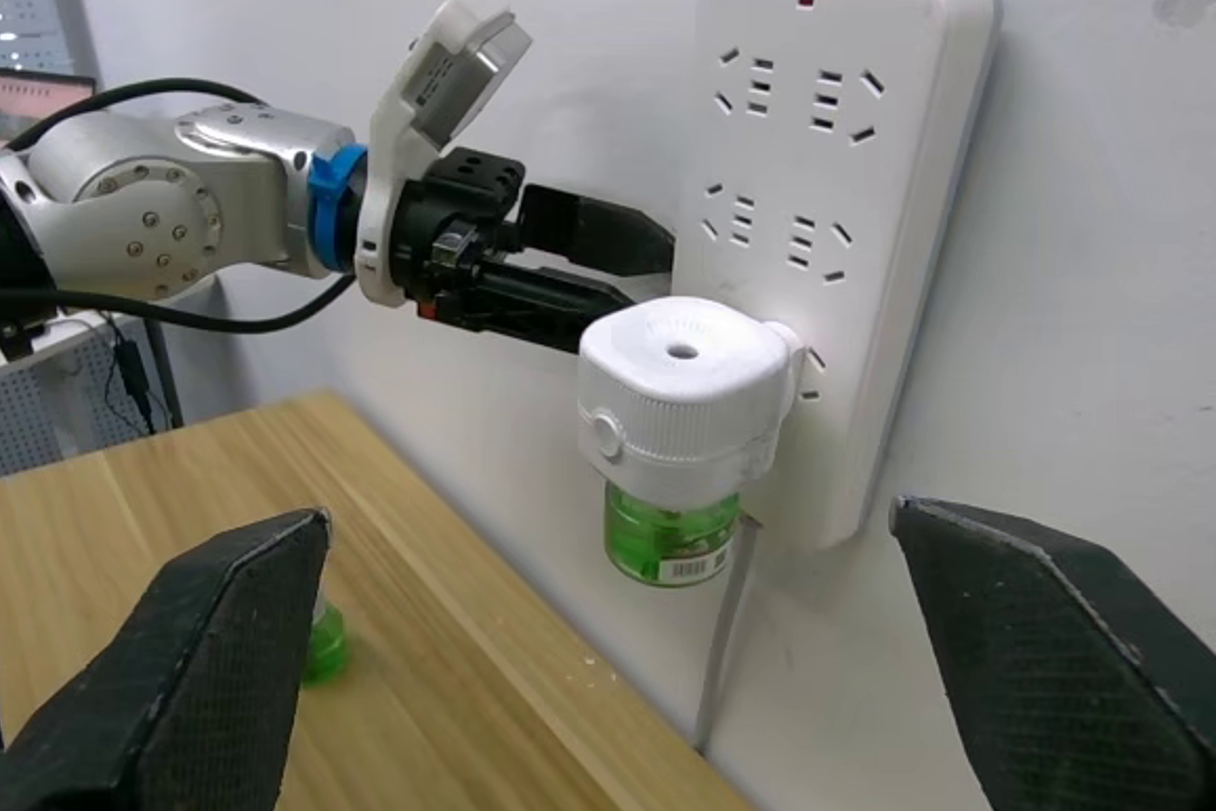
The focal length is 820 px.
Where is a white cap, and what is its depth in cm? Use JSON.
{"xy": [685, 391], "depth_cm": 20.8}
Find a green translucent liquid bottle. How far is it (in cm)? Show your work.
Position in the image: (662, 549)
Endpoints: (606, 532), (731, 545)
Size in the image = √((731 - 606)² + (545 - 532)²) = 126 px
Real size ≈ 3.8 cm
Depth = focal length × real size / size in the image = 820 × 3.8 / 126 = 24.7 cm
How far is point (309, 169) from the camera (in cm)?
30.7
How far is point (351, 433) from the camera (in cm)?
68.9
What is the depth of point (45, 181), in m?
0.276
